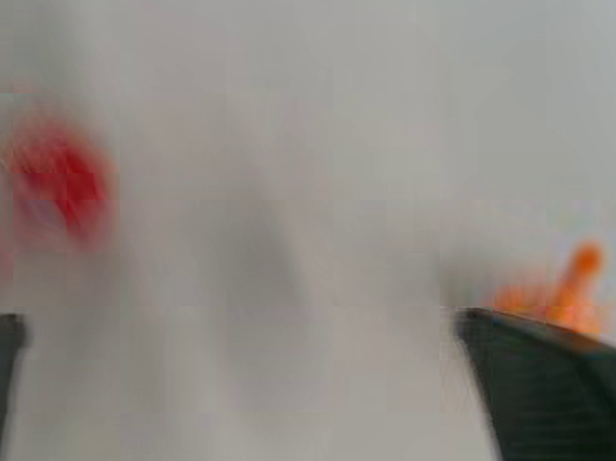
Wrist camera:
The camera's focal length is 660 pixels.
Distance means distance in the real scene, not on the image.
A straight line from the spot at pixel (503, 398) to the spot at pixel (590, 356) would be 2.0 centimeters long.
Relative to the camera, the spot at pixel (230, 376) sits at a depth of 14.5 centimeters.
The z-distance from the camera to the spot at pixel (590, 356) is 7.7 centimeters.
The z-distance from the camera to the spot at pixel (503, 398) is 9.4 centimeters.
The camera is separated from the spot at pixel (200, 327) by 15.1 centimeters.
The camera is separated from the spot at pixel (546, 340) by 8.3 centimeters.
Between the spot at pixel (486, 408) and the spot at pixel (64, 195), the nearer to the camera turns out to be the spot at pixel (486, 408).
